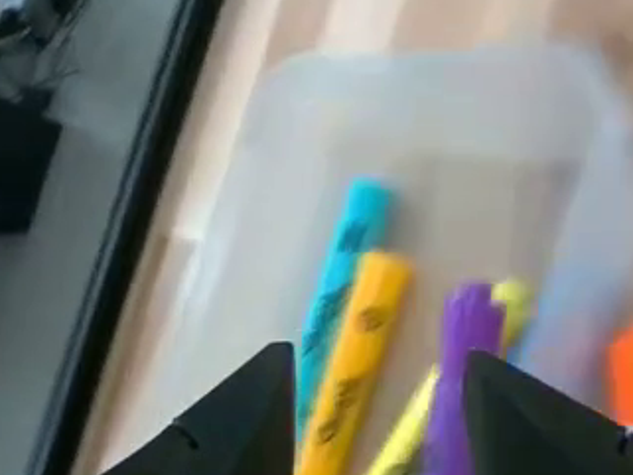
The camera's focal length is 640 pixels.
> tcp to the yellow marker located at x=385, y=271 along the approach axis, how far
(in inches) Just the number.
4.8
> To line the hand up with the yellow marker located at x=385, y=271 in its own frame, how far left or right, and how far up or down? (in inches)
0.5 to the right, 1.0 down
